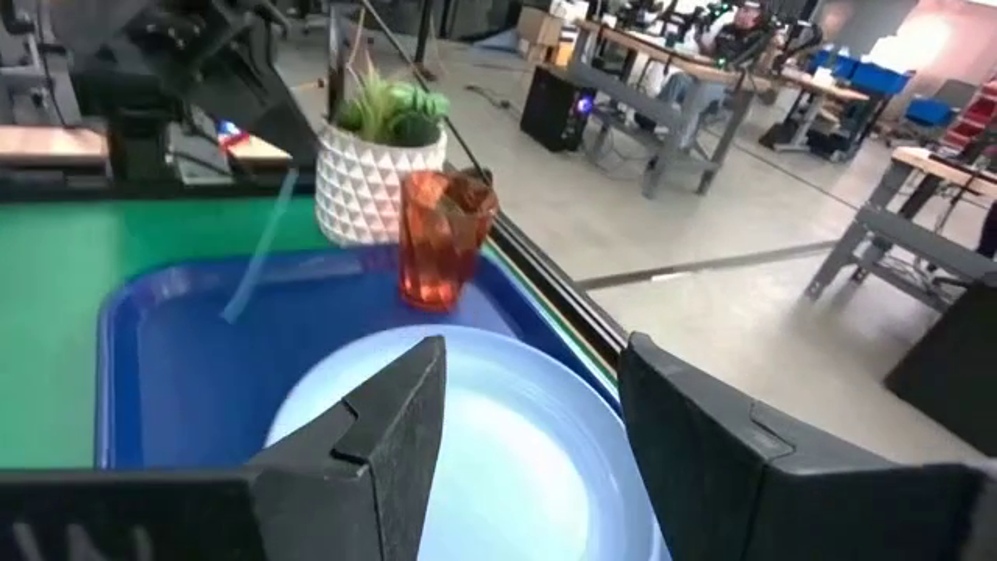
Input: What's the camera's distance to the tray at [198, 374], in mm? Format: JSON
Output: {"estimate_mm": 366}
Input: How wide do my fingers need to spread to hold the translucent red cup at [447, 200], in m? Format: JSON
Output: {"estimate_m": 0.076}
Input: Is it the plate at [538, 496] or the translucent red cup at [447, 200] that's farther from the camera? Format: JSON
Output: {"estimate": "translucent red cup"}
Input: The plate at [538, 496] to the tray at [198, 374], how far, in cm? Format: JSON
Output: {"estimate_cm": 25.9}
